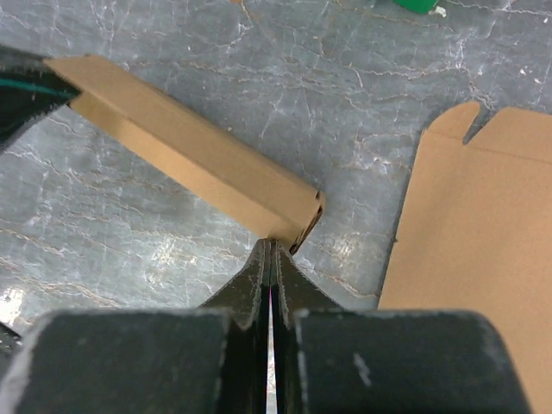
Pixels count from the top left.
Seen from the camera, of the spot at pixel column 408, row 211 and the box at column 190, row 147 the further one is the spot at pixel column 408, row 211.
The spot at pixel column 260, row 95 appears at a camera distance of 23 cm.
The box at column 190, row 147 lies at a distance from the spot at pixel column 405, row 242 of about 15 cm.
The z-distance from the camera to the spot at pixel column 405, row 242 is 22 cm.
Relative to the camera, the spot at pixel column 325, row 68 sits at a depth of 22 cm.
